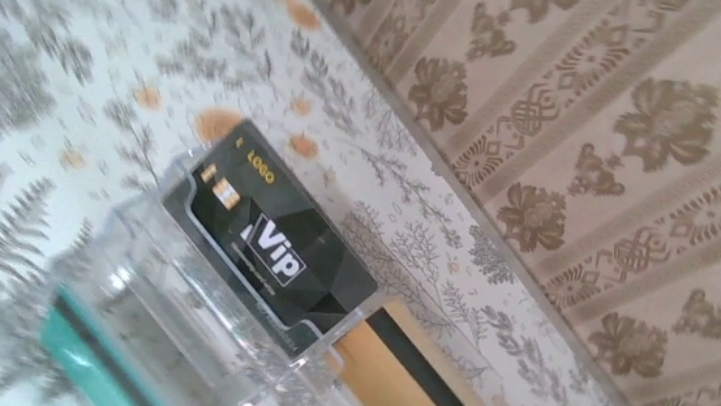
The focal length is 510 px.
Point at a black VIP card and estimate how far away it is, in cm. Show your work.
Position in the image: (240, 205)
Endpoints: (204, 159), (334, 325)
Size in pixels = sqrt((334 - 204)^2 + (325 - 159)^2) = 211 px
True size ≈ 9.2 cm
Distance = focal length * true size / size in pixels = 510 * 9.2 / 211 = 22.2 cm
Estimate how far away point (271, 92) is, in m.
0.385
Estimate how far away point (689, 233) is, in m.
0.378
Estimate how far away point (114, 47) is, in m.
0.329
